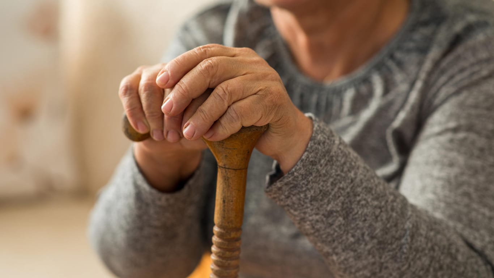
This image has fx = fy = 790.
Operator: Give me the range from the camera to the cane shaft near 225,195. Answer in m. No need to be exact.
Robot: 0.88 m
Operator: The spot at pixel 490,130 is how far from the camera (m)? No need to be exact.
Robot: 1.08 m
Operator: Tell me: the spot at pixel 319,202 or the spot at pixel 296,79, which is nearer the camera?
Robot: the spot at pixel 319,202
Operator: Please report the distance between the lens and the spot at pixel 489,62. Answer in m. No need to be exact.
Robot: 1.14 m
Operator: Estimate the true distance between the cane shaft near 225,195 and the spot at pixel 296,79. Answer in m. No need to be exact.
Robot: 0.44 m
